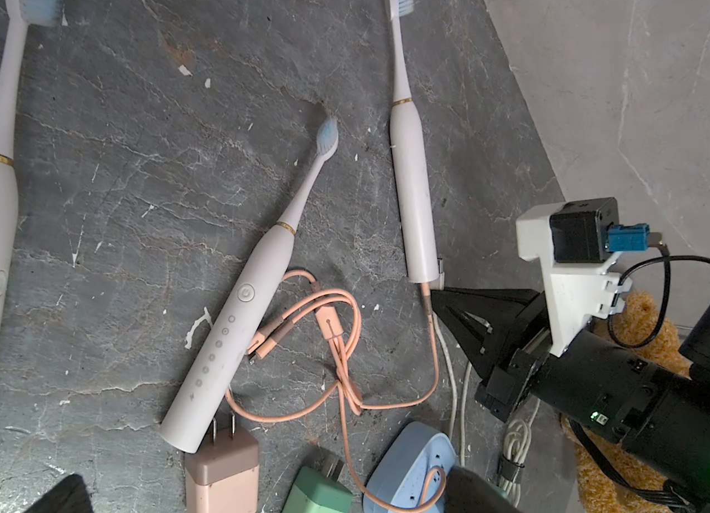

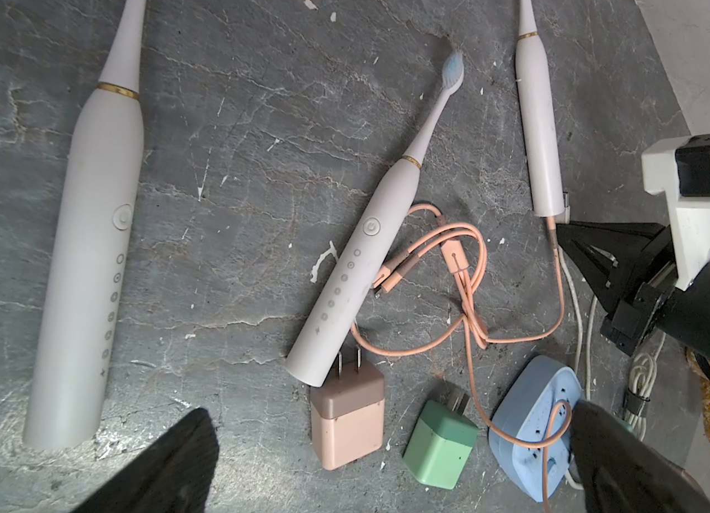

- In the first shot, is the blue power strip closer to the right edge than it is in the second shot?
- no
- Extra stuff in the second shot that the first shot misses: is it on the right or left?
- left
